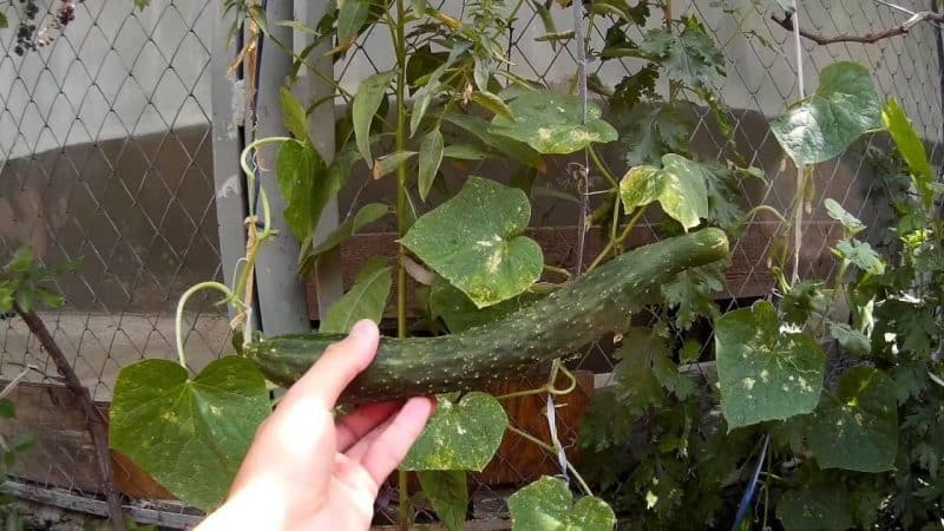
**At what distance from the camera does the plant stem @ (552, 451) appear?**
Roughly 88.0 centimeters from the viewpoint.

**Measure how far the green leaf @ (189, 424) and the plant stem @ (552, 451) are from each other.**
My estimate is 28.6 centimeters.

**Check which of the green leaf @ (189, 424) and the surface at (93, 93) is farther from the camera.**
The surface at (93, 93) is the more distant one.

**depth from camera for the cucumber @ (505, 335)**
Roughly 77.0 centimeters from the viewpoint.

